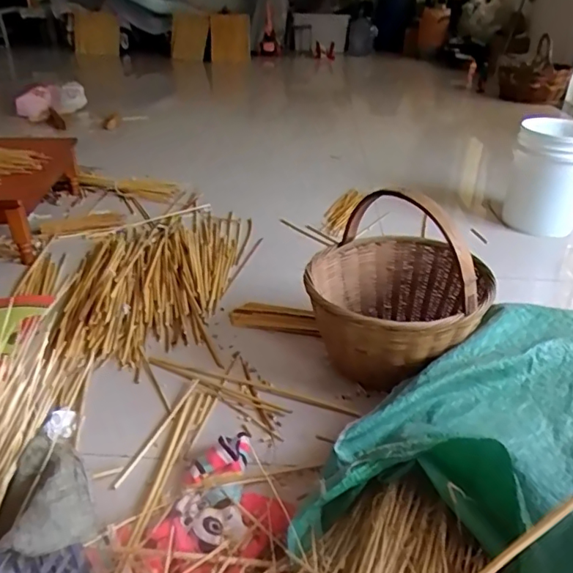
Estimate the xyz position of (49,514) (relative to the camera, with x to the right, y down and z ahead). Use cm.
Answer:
(-27.7, 26.6, 60.4)

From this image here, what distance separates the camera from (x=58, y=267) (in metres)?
1.701

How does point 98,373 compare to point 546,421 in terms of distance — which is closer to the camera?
point 546,421

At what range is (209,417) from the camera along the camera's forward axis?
112.8 cm

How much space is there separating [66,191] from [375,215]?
125.2 cm

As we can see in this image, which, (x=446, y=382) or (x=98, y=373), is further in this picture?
(x=98, y=373)

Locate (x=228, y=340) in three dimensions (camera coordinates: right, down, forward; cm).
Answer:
(-15.5, 14.5, 139.7)

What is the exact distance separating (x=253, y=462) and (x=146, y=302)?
0.617 meters

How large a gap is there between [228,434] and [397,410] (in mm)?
358

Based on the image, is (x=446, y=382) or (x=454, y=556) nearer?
(x=454, y=556)

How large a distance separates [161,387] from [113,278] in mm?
449

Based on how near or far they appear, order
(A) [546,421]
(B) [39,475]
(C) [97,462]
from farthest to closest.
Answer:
(C) [97,462]
(A) [546,421]
(B) [39,475]

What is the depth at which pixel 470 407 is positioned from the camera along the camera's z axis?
974mm

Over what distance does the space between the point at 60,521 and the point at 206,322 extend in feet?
2.824

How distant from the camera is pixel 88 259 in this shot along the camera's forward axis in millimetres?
1691

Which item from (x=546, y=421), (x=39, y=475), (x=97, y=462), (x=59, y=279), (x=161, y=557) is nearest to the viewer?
(x=39, y=475)

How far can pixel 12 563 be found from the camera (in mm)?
581

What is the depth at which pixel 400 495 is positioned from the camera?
0.827m

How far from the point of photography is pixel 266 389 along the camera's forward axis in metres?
1.203

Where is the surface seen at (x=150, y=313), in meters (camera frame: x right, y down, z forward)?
(-0.378, 0.074, 1.440)

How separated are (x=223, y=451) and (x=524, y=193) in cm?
158.2

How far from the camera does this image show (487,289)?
1.181 metres

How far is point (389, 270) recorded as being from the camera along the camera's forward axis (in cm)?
139.5
